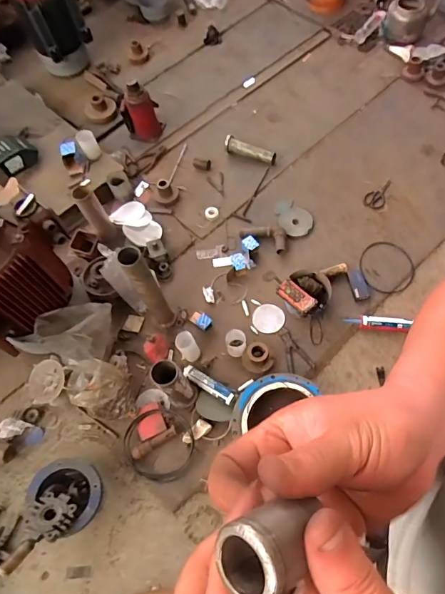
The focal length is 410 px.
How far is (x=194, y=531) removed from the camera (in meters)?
1.35

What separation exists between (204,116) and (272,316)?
1.44m

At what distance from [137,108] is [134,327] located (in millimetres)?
1309

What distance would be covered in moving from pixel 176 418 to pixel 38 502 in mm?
514

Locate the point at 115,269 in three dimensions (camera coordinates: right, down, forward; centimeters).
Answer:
(-43.9, -10.5, 179.3)

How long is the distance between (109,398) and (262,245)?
3.183ft

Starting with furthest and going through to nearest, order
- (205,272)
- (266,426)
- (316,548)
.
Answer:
(205,272) → (266,426) → (316,548)

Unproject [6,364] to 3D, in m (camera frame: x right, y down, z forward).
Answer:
(-0.885, 0.290, 1.778)

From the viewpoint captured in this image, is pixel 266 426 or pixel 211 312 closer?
pixel 266 426

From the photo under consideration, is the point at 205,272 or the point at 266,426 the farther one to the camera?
the point at 205,272

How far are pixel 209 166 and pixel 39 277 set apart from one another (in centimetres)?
119.0

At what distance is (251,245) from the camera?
1.92 m

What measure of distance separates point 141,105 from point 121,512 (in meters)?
2.06

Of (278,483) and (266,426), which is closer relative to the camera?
(278,483)

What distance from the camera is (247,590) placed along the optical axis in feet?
0.51

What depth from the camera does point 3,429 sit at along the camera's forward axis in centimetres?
159.8

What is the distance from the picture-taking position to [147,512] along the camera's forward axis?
1418mm

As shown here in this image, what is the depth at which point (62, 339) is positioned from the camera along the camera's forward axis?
4.991ft

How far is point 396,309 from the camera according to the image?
173.9cm

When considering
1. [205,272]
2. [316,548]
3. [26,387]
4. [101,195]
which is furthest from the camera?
[101,195]

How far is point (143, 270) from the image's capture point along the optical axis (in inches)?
56.47

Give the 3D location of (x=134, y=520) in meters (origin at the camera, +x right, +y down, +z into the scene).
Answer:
(-0.310, 0.802, 1.412)

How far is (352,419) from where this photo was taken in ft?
0.70
